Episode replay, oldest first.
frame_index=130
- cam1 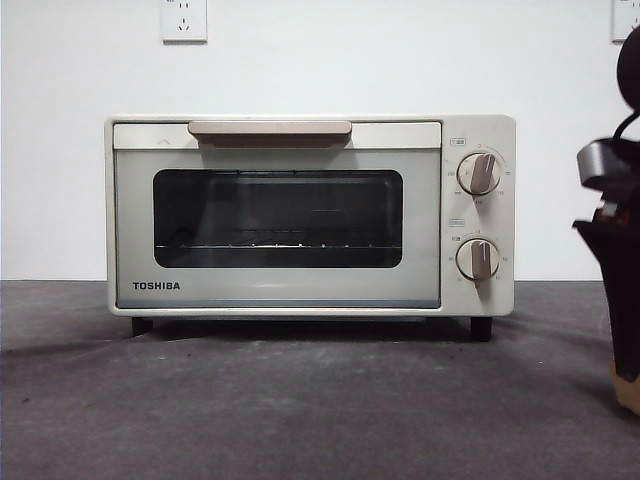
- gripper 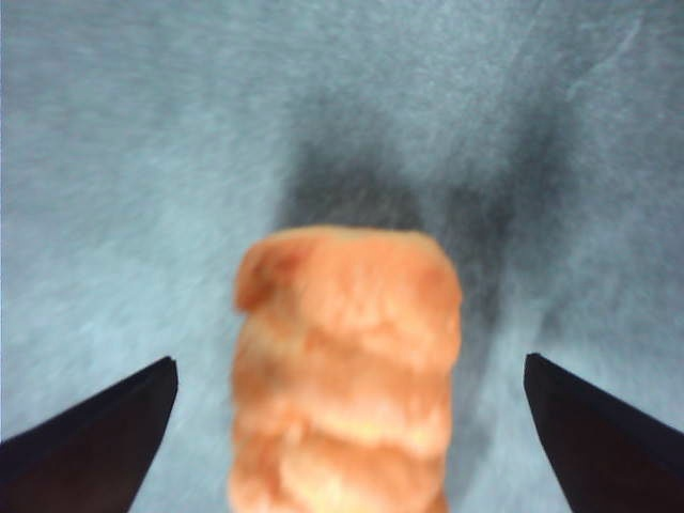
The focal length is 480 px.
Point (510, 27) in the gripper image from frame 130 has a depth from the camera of 0.13 meters.
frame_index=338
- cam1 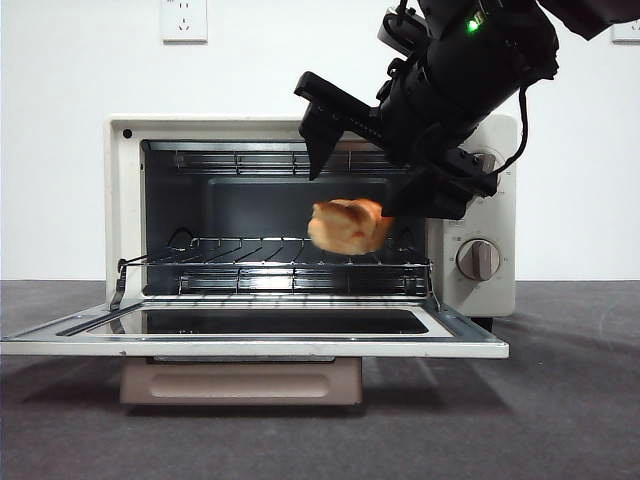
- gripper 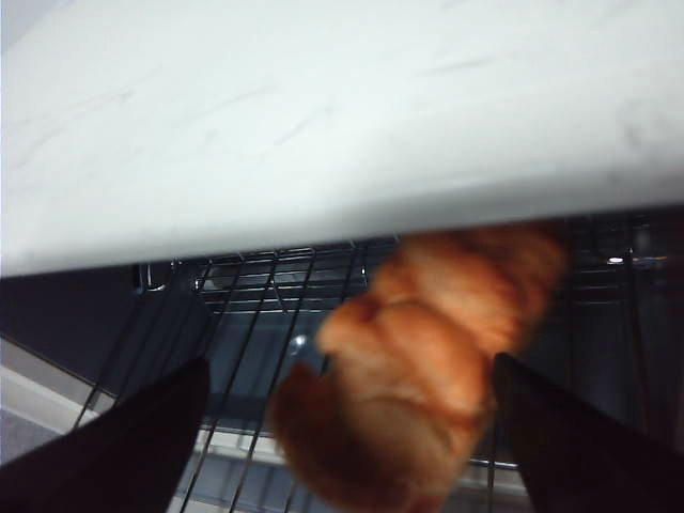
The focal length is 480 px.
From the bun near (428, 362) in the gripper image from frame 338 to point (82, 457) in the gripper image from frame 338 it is 0.08 meters.
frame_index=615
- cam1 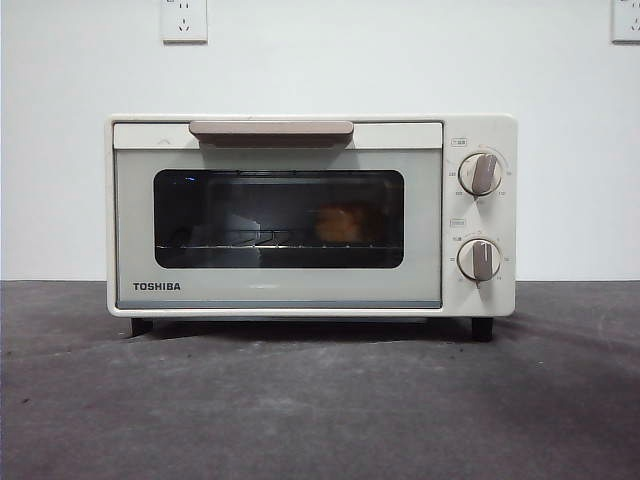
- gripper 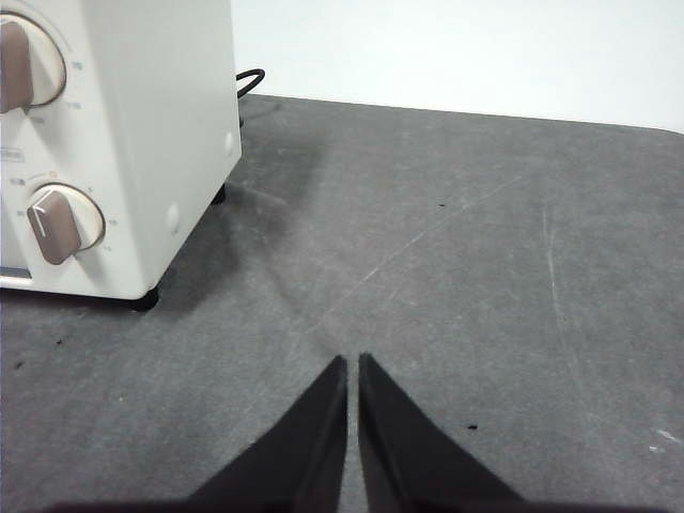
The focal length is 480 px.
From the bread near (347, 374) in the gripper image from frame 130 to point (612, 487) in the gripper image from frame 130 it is 0.05 meters.
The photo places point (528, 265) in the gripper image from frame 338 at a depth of 0.14 meters.
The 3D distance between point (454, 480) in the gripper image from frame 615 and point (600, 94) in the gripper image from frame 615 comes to 0.72 meters.
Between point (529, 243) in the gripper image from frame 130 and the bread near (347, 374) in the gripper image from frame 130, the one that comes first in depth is the bread near (347, 374) in the gripper image from frame 130.
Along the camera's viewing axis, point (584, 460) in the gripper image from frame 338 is 0.08 meters out.
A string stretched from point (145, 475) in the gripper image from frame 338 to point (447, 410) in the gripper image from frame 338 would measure 0.07 meters.
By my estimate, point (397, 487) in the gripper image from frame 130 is 0.10 meters from the camera.
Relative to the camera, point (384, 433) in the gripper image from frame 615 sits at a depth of 0.08 meters.
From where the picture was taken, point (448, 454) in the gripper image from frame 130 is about 0.15 meters away.
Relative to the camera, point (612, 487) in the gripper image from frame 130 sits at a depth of 0.09 meters.
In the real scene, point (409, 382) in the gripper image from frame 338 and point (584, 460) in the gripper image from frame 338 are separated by 0.05 meters, point to point.
